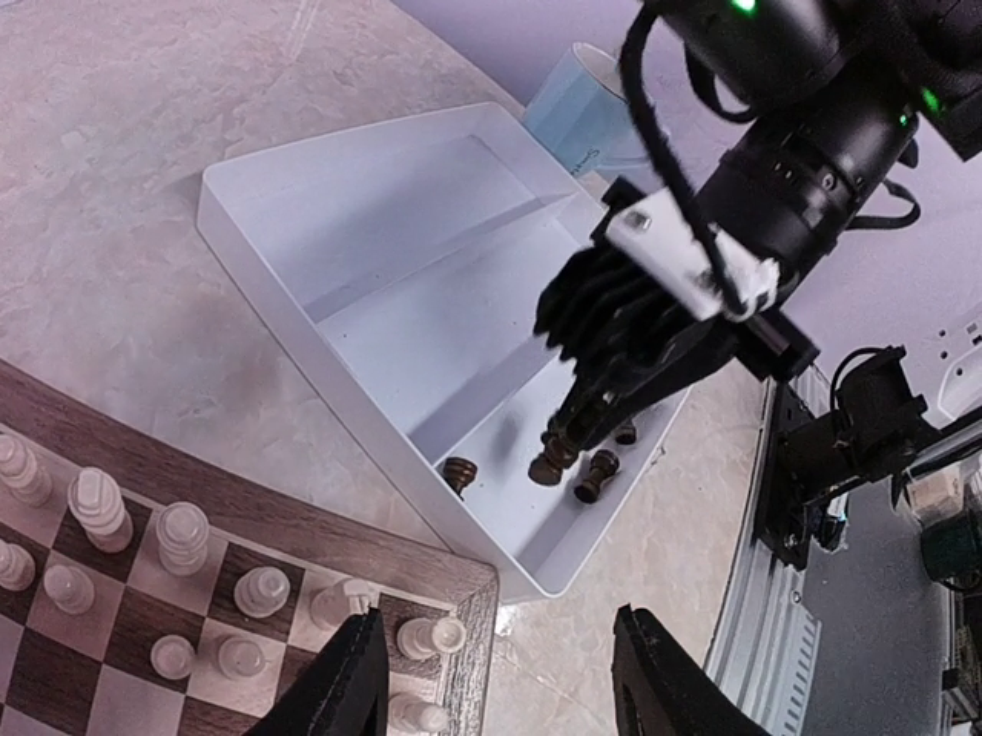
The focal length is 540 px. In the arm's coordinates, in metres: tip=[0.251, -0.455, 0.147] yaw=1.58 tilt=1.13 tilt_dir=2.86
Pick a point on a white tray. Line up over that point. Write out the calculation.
White tray: at (393, 246)
Where the gripper would land: (327, 659)
Offset right in the image ≈ 0.009 m
Offset up in the image ≈ 0.231 m
Image right, in the arm's axes = (cos(yaw), sin(yaw)) = (cos(1.58), sin(1.58)) = (-0.009, 1.000)
Image up, in the arm's axes = (-sin(yaw), cos(yaw)) = (-1.000, -0.009)
Move = offset right × image right + offset up × image up = 0.009 × (-0.009, 1.000) + 0.231 × (-1.000, -0.009) = (-0.231, 0.007) m
Goal = tip + move = (0.251, -0.455) + (-0.231, 0.007) = (0.020, -0.448) m
Length of the move = √((-0.231)² + 0.007²) = 0.231 m
Lined up before the move (within 0.02 m)? 0.231 ≥ 0.02, so no
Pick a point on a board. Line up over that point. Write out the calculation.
Board: at (77, 673)
Where the gripper would land: (327, 659)
Offset right in the image ≈ -0.095 m
Offset up in the image ≈ -0.023 m
Image right, in the arm's axes = (cos(yaw), sin(yaw)) = (cos(1.58), sin(1.58)) = (-0.009, 1.000)
Image up, in the arm's axes = (-sin(yaw), cos(yaw)) = (-1.000, -0.009)
Move = offset right × image right + offset up × image up = -0.095 × (-0.009, 1.000) + (-0.023) × (-1.000, -0.009) = (0.024, -0.095) m
Goal = tip + move = (0.251, -0.455) + (0.024, -0.095) = (0.275, -0.550) m
Length of the move = √(0.024² + (-0.095)²) = 0.098 m
Lined up before the move (within 0.02 m)? 0.098 ≥ 0.02, so no
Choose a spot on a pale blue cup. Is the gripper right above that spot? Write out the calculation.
Pale blue cup: at (577, 115)
Where the gripper would land: (327, 659)
Offset right in the image ≈ 0.111 m
Offset up in the image ≈ 0.360 m
Image right, in the arm's axes = (cos(yaw), sin(yaw)) = (cos(1.58), sin(1.58)) = (-0.009, 1.000)
Image up, in the arm's axes = (-sin(yaw), cos(yaw)) = (-1.000, -0.009)
Move = offset right × image right + offset up × image up = 0.111 × (-0.009, 1.000) + 0.360 × (-1.000, -0.009) = (-0.361, 0.108) m
Goal = tip + move = (0.251, -0.455) + (-0.361, 0.108) = (-0.110, -0.347) m
Length of the move = √((-0.361)² + 0.108²) = 0.377 m
Lined up (within 0.02 m)? 0.377 ≥ 0.02, so no
